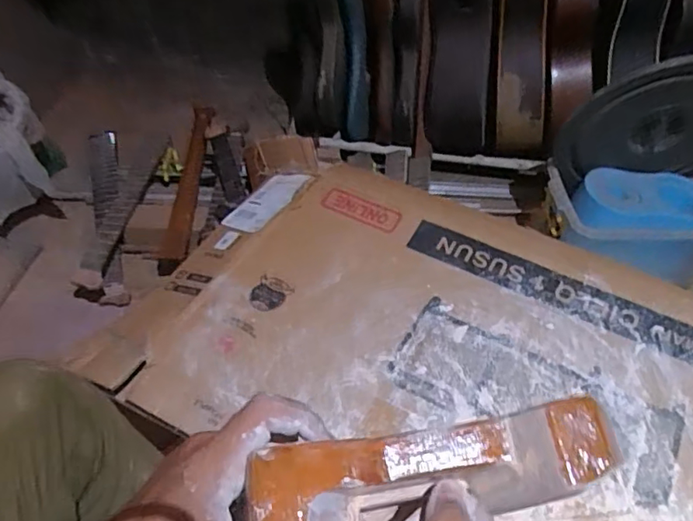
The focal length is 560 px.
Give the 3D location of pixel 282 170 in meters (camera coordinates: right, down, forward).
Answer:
(-0.113, -0.159, 1.016)

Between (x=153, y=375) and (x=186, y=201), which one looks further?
(x=186, y=201)

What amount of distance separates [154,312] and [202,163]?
2.332ft

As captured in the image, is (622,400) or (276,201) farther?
(276,201)

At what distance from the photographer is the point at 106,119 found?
1945 millimetres

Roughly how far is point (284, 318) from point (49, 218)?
94.0 centimetres

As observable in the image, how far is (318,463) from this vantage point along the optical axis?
0.877ft

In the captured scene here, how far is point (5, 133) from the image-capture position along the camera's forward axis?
1265 millimetres

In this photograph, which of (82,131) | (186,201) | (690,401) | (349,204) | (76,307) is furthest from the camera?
(82,131)

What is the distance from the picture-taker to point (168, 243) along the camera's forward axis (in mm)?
1382

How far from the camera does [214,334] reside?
0.792 meters

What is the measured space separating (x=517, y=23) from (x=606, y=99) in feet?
1.071

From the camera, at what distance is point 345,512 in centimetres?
29.6

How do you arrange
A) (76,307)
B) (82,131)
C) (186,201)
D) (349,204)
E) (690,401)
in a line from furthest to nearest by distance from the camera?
1. (82,131)
2. (186,201)
3. (76,307)
4. (349,204)
5. (690,401)

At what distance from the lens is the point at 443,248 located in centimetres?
85.9

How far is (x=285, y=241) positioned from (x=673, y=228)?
0.849 m

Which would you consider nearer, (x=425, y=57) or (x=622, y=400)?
(x=622, y=400)

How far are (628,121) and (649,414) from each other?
2.350ft

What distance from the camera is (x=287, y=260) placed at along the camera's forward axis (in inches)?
34.12

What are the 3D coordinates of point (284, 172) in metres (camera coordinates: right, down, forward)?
(-0.108, -0.156, 1.015)

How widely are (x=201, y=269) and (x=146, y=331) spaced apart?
12.3 centimetres

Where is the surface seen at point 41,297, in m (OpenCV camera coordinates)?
(-0.688, 0.085, 1.318)

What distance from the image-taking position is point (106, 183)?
157.4 cm
